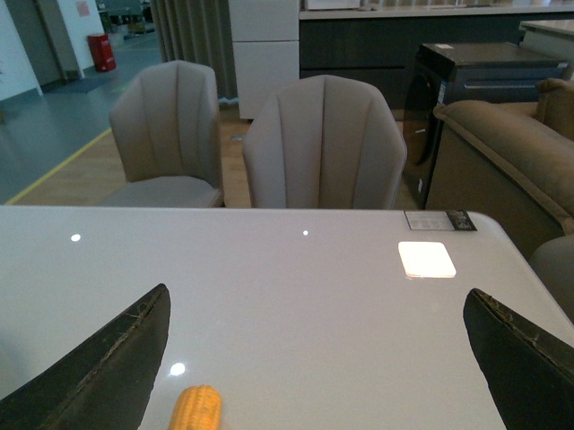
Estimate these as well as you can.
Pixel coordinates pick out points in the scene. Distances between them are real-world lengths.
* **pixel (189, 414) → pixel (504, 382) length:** 0.358 metres
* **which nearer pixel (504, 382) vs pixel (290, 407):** pixel (504, 382)
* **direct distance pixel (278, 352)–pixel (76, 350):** 0.452 metres
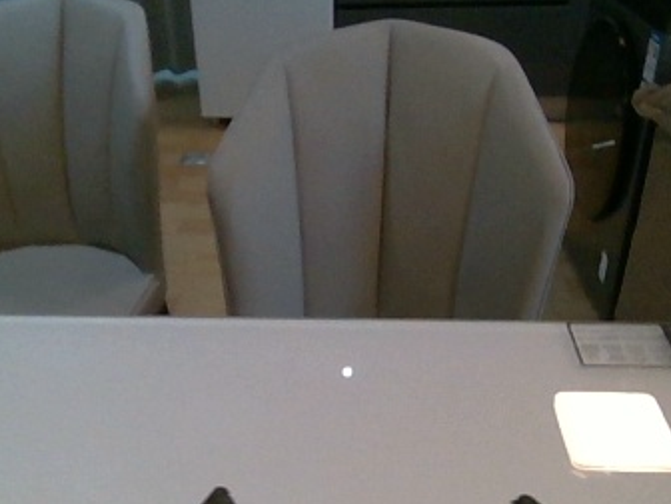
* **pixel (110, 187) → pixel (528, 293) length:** 0.678 metres
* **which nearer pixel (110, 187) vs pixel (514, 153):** pixel (514, 153)
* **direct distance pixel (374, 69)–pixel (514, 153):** 0.204 metres
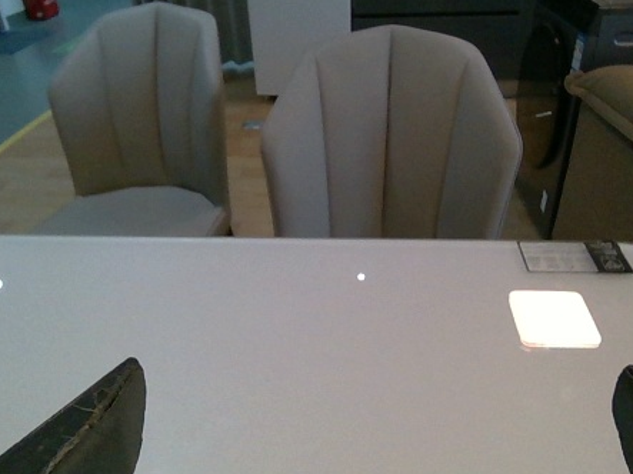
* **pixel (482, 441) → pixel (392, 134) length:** 0.625 metres
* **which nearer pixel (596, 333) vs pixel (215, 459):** pixel (215, 459)
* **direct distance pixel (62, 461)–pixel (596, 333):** 0.666 metres
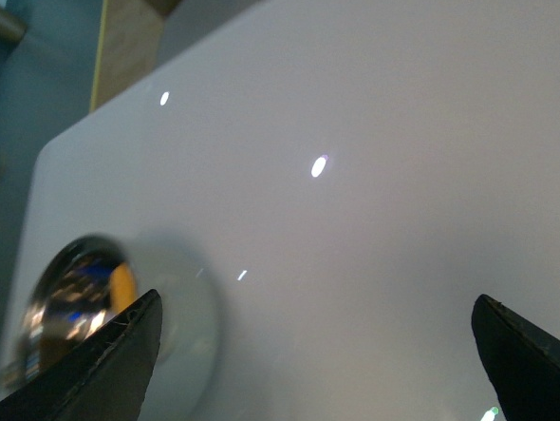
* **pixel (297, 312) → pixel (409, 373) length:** 0.139 metres
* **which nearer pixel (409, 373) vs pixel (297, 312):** pixel (409, 373)
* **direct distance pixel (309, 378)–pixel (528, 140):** 0.333 metres
